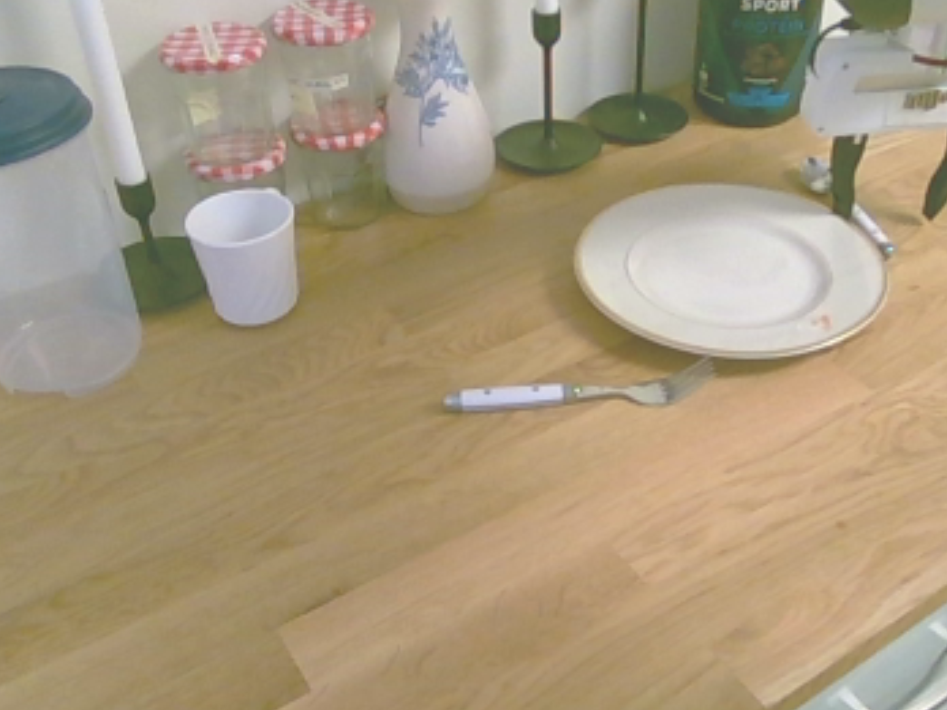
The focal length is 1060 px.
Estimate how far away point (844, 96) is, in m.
0.853
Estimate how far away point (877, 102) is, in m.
0.861
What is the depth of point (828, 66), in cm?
83.7
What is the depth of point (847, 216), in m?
0.938
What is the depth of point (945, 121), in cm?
88.3
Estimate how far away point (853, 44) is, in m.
0.840
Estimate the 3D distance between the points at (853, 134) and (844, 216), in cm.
8.2
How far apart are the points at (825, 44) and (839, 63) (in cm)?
1.9
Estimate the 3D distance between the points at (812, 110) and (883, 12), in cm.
16.5
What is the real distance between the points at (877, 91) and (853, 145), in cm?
5.3
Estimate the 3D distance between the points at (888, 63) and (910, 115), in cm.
5.6
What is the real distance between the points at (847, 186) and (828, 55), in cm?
12.7
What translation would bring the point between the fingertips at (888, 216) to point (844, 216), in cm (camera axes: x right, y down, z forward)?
-4.5, 0.2, -2.1
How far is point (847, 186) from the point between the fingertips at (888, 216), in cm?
6.7
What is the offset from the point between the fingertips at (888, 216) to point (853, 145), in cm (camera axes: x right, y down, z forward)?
-5.2, -5.3, -6.6
